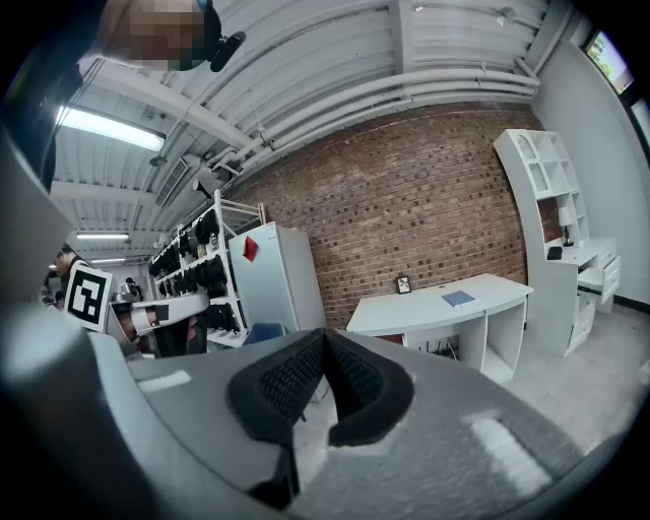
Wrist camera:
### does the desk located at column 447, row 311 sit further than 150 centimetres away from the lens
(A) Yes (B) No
B

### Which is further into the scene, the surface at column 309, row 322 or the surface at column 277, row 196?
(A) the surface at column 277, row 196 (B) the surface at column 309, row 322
A

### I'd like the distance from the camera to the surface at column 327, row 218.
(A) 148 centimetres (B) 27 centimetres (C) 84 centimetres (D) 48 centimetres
A

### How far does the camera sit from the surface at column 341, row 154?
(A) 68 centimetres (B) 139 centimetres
B

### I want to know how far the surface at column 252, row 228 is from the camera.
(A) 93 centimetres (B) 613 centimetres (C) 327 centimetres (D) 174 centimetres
D

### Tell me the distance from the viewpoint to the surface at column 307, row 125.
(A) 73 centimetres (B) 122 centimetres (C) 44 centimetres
B

